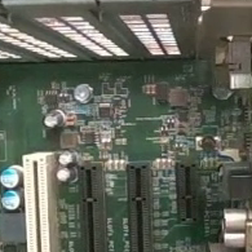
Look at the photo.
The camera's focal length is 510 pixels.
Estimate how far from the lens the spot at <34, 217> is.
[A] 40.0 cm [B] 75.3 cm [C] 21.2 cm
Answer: [C]
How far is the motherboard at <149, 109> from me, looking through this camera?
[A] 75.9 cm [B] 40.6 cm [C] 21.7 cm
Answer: [C]
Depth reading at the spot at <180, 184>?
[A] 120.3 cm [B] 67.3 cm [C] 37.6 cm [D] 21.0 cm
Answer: [D]
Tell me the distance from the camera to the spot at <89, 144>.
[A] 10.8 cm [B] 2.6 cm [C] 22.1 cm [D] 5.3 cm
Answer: [C]
